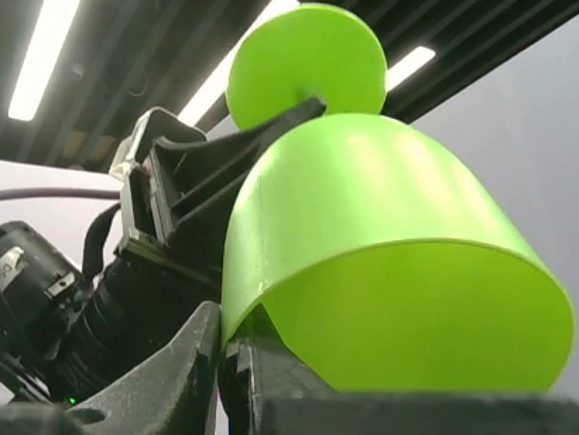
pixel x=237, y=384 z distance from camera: 0.100 meters
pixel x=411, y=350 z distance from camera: 0.160 meters
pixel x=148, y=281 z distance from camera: 0.244 meters
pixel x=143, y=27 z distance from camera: 2.403 meters
